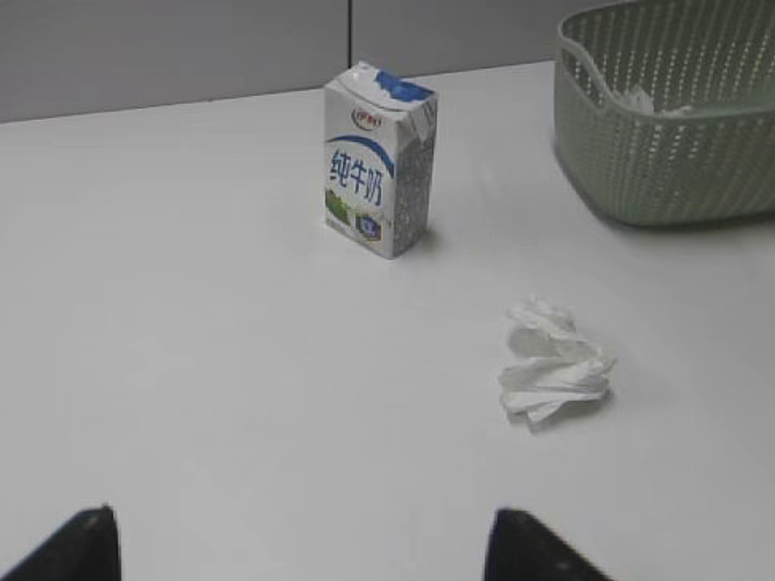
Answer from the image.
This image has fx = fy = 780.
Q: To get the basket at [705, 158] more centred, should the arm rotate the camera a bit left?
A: No.
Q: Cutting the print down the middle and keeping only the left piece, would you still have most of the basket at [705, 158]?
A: No.
